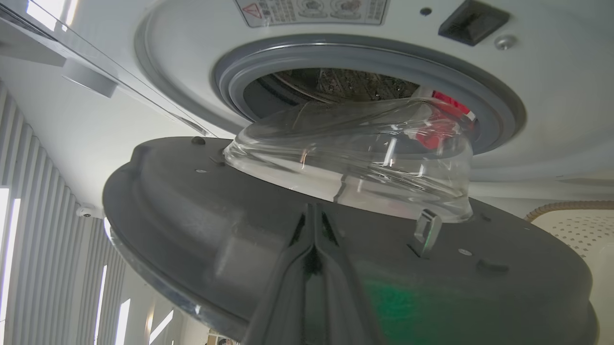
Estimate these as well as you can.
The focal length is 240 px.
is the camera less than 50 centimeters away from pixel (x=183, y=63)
yes
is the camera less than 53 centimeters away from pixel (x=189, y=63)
yes
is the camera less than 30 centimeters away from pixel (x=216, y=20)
yes
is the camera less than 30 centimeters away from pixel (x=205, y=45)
yes
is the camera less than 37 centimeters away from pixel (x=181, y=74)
yes
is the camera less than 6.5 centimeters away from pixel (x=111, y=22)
no
